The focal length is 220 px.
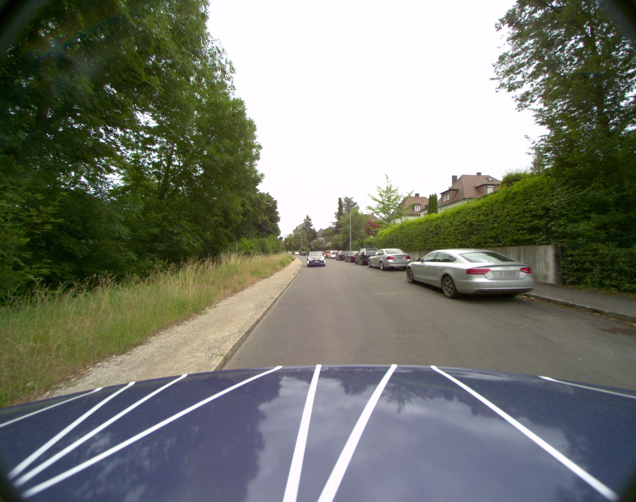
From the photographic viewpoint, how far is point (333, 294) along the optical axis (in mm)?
8073

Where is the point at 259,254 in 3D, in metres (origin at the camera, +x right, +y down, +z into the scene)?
(-5.03, 0.05, 18.91)

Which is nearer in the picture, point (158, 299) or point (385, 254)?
point (158, 299)

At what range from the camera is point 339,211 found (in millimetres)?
60562

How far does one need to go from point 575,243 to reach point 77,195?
17.7 m

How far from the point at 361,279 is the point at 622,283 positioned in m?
8.07

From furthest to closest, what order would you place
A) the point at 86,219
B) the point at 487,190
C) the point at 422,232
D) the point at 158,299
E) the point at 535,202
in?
the point at 487,190 > the point at 422,232 > the point at 535,202 > the point at 86,219 > the point at 158,299

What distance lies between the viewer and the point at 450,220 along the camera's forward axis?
12761 mm

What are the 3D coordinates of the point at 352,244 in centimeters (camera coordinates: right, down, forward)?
(622, -162, 4219)

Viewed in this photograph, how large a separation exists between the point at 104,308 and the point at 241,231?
21246 millimetres

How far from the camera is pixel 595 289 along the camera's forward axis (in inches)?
241

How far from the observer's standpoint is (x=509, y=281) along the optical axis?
214 inches

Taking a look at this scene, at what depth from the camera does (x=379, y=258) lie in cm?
1480

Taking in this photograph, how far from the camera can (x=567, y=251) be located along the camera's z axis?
6969mm

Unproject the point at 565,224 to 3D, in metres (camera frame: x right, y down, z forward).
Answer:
(7.52, -0.88, 6.82)

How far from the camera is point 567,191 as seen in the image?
698 centimetres

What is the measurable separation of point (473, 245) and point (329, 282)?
7.23 metres

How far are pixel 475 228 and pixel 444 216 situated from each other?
3.06 m

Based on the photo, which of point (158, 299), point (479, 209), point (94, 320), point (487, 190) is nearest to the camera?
point (94, 320)

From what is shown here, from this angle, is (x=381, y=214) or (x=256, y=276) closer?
(x=256, y=276)

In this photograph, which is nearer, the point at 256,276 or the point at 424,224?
the point at 256,276

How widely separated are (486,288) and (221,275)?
8117 millimetres

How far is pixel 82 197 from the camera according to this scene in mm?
8208
